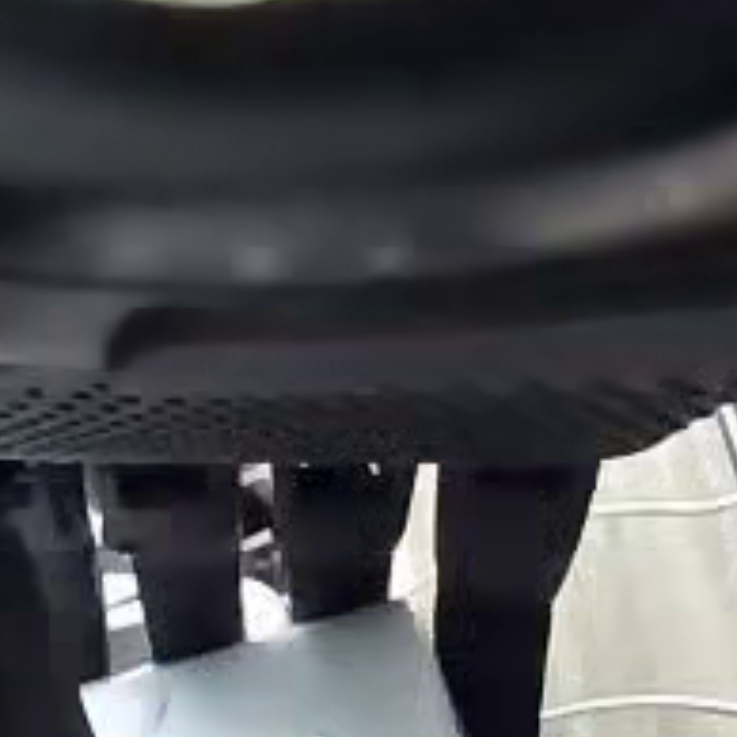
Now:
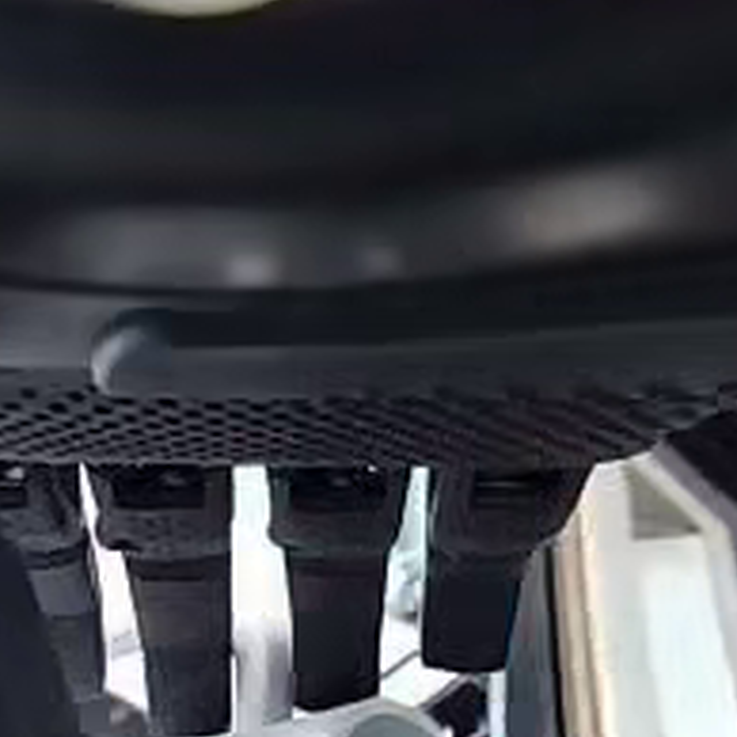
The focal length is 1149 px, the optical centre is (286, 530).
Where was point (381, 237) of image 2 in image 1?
on the gripper
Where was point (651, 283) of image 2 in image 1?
on the gripper
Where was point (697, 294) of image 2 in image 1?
on the gripper
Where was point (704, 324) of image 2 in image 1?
on the gripper
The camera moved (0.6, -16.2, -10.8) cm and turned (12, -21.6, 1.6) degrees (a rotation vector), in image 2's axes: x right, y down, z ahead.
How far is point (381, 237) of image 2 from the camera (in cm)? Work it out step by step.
Same point in image 1: it moves with the camera, so can't triangulate
Depth by eye ≈ 5.8 cm
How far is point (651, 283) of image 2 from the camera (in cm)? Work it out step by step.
Same point in image 1: it moves with the camera, so can't triangulate
Depth by eye ≈ 6.2 cm
